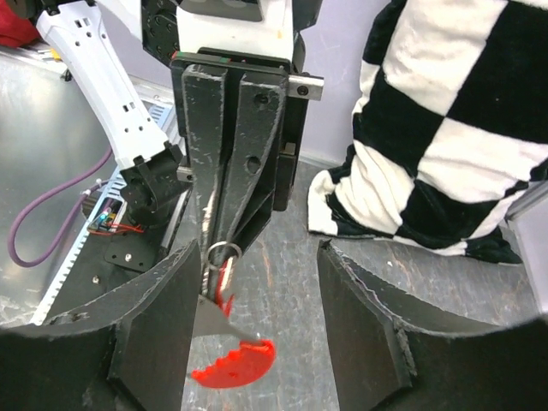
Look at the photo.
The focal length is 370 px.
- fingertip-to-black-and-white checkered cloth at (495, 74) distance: 42 centimetres
